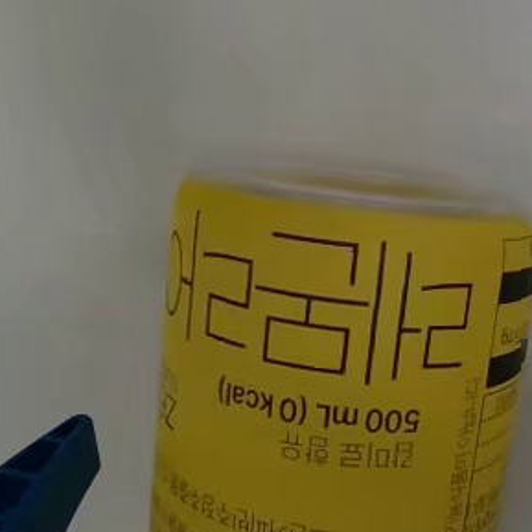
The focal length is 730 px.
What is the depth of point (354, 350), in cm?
9.8
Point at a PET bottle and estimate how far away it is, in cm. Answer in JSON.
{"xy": [326, 516], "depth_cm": 10.2}
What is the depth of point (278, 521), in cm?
10.3
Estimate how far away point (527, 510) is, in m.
0.16
